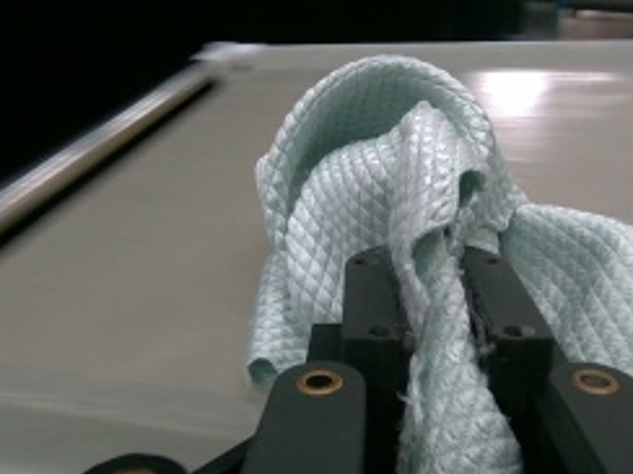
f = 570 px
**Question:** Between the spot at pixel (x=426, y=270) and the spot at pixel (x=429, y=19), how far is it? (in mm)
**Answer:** 1467 mm

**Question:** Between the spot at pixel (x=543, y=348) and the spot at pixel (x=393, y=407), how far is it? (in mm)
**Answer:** 22 mm

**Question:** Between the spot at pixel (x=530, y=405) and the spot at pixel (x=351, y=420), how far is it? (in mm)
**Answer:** 27 mm

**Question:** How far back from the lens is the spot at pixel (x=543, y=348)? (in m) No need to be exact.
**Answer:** 0.07 m

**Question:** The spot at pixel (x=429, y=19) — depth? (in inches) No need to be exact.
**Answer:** 56 in

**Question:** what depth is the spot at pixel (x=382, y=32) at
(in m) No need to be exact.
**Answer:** 1.44 m

